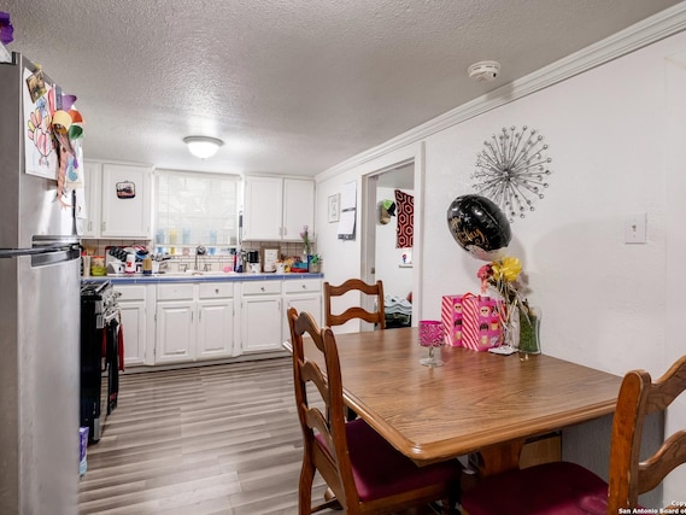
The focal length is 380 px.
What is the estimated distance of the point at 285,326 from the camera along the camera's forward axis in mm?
4293

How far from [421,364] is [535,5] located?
141 cm

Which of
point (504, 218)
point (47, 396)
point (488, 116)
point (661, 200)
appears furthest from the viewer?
point (488, 116)

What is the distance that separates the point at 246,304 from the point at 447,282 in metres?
2.42

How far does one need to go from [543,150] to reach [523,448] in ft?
4.46

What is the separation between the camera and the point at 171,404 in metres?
2.98

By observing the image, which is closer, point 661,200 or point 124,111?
point 661,200

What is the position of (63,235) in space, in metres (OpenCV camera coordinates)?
(-0.93, -0.07, 1.24)

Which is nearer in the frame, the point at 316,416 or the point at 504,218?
the point at 316,416

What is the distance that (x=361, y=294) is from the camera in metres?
3.62

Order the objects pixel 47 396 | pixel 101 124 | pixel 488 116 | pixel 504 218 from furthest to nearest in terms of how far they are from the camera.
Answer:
pixel 101 124, pixel 488 116, pixel 504 218, pixel 47 396

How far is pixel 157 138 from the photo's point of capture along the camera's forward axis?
300 cm

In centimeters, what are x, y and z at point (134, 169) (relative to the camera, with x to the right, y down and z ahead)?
(-219, -93, 392)

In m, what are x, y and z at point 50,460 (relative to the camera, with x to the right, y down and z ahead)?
(-0.89, 0.62, 1.13)

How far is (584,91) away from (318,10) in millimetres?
1212

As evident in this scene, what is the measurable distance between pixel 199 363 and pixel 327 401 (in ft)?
10.8

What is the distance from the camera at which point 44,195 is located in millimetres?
1064

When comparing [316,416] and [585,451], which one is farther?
[585,451]

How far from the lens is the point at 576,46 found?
63.9 inches

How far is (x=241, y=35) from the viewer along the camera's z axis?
1550 mm

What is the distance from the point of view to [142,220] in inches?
157

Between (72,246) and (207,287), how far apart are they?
8.37 feet

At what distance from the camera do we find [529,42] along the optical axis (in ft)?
5.24
